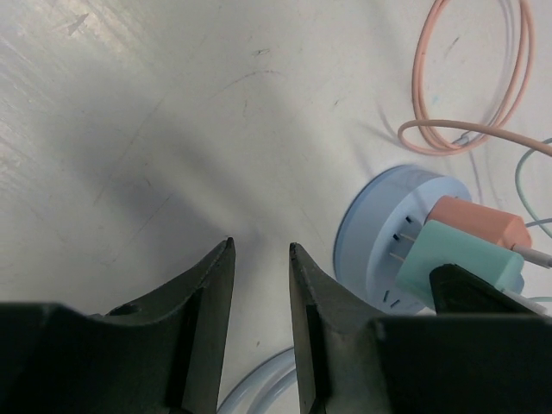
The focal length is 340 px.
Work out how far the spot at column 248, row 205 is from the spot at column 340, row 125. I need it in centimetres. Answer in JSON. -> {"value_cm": 6.7}
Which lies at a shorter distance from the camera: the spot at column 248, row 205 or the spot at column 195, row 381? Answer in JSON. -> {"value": "spot at column 195, row 381"}
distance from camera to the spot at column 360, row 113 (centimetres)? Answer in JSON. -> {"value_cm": 18.8}
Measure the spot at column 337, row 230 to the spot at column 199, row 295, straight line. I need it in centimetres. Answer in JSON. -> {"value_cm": 13.6}
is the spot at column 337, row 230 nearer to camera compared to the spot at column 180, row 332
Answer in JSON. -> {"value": false}
